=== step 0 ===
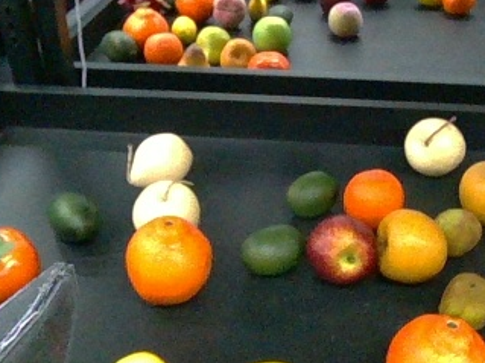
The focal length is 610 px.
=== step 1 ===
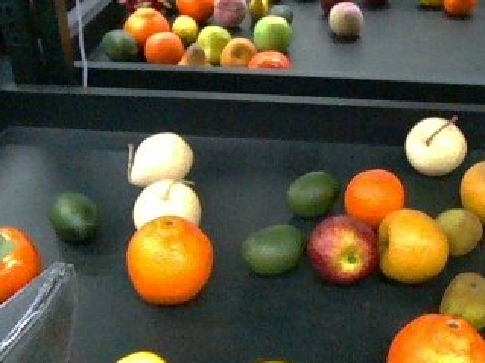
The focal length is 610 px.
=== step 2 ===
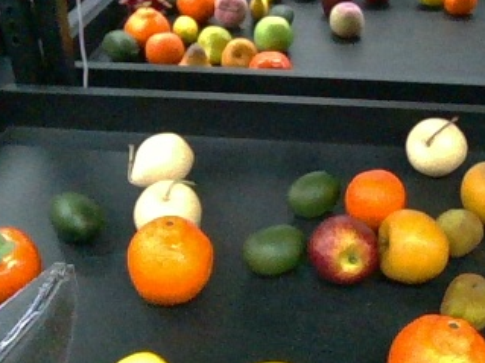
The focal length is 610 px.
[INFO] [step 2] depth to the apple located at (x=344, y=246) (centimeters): 70.2
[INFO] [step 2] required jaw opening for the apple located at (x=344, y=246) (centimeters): 8.1
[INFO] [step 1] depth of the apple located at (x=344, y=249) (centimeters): 70.2
